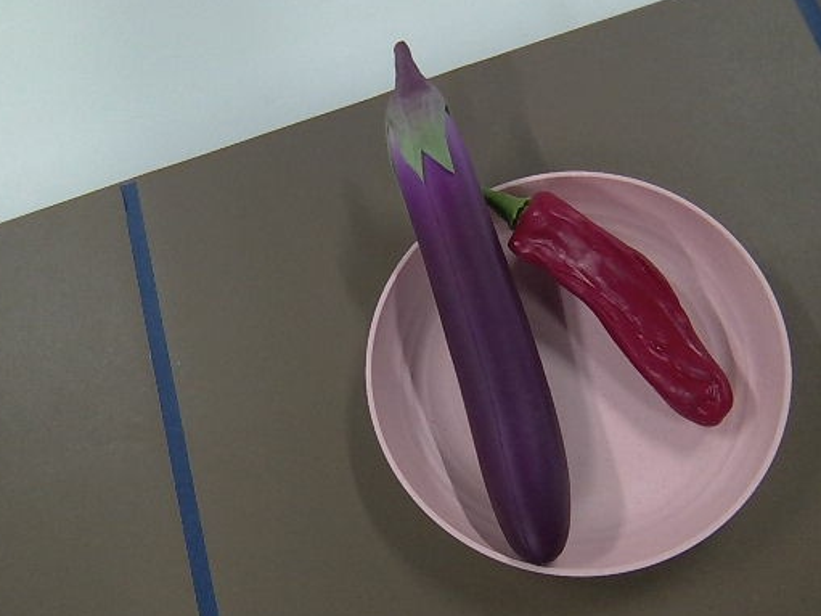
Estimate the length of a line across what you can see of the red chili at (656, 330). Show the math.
Actual span ≈ 13.9 cm
Opposite edges: (522, 198), (732, 404)
Span in the image = √((732 - 522)² + (404 - 198)²) = 294 px
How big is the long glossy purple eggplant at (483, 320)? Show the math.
Actual span ≈ 25.5 cm
Opposite edges: (404, 44), (552, 559)
Span in the image = √((552 - 404)² + (559 - 44)²) = 536 px
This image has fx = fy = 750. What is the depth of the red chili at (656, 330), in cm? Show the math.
Distance = focal length × actual span / span in the image = 750 × 13.9 / 294 = 35.5 cm
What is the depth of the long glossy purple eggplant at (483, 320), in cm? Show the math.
Distance = focal length × actual span / span in the image = 750 × 25.5 / 536 = 35.7 cm
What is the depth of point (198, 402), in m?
0.411
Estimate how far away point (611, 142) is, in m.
0.410
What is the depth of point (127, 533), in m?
0.400
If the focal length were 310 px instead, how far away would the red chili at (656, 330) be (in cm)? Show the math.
Distance = focal length × actual span / span in the image = 310 × 13.9 / 294 = 14.7 cm
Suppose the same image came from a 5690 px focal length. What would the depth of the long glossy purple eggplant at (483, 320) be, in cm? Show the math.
Distance = focal length × actual span / span in the image = 5690 × 25.5 / 536 = 270.7 cm
